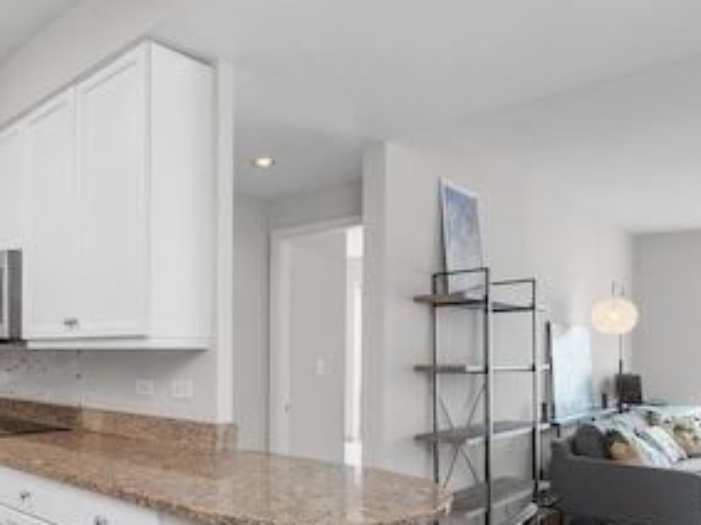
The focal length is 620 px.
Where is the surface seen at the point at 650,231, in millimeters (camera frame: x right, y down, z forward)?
(3203, -250, 8288)

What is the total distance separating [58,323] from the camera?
96.5 inches

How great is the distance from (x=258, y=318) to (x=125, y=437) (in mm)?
2004

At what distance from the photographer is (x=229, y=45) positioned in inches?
94.0

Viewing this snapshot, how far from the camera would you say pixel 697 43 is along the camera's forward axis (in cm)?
275

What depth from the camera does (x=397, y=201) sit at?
148 inches

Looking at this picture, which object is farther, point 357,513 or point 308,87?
point 308,87

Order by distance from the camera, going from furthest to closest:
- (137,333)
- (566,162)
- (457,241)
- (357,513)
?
1. (566,162)
2. (457,241)
3. (137,333)
4. (357,513)

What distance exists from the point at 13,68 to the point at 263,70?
1.26m

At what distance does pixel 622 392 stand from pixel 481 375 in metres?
3.56

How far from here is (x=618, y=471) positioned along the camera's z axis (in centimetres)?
453

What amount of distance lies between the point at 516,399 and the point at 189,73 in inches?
143

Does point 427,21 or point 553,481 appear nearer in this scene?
point 427,21

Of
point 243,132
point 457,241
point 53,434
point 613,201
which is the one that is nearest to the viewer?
point 53,434

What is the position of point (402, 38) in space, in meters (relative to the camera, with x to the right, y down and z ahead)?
(0.13, -0.79, 2.50)

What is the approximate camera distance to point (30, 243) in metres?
2.63

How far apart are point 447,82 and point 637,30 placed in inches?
26.2

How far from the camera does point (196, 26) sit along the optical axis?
2.23 metres

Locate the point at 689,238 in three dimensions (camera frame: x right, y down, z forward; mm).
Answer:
(3593, -155, 8276)

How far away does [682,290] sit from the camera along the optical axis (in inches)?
323

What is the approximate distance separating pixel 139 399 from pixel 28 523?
0.84 metres

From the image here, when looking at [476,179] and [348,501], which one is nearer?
[348,501]

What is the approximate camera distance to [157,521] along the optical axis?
1504mm
